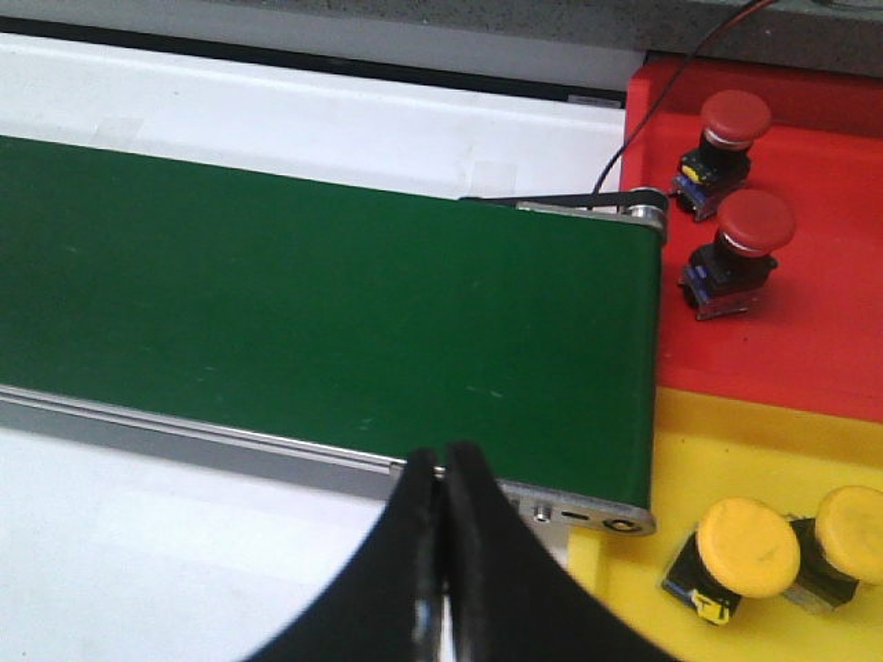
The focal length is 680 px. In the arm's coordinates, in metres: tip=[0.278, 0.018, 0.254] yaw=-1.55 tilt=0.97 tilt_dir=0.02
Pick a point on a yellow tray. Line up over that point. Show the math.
Yellow tray: at (718, 447)
Spot straight below the gripper: below the picture
Error right in the picture ≈ 0.140 m
Error up in the picture ≈ 0.107 m
Picture right, in the arm's axes = (cos(yaw), sin(yaw)) = (cos(-1.55), sin(-1.55)) = (0.021, -1.000)
Picture up, in the arm's axes = (-sin(yaw), cos(yaw)) = (1.000, 0.021)
Move = error right * picture right + error up * picture up = 0.140 * (0.021, -1.000) + 0.107 * (1.000, 0.021) = (0.110, -0.138) m
New position = tip + move = (0.278, 0.018) + (0.110, -0.138) = (0.388, -0.120) m
Length of the move = sqrt(0.110^2 + (-0.138)^2) = 0.176 m
Lined up already (within 0.02 m)? 0.176 >= 0.02, so no
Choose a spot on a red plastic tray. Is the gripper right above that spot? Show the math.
Red plastic tray: at (814, 346)
Spot straight below the gripper: below the picture
Error right in the picture ≈ 0.207 m
Error up in the picture ≈ 0.166 m
Picture right, in the arm's axes = (cos(yaw), sin(yaw)) = (cos(-1.55), sin(-1.55)) = (0.021, -1.000)
Picture up, in the arm's axes = (-sin(yaw), cos(yaw)) = (1.000, 0.021)
Move = error right * picture right + error up * picture up = 0.207 * (0.021, -1.000) + 0.166 * (1.000, 0.021) = (0.170, -0.204) m
New position = tip + move = (0.278, 0.018) + (0.170, -0.204) = (0.448, -0.186) m
Length of the move = sqrt(0.170^2 + (-0.204)^2) = 0.266 m
Lined up (within 0.02 m)? 0.266 >= 0.02, so no
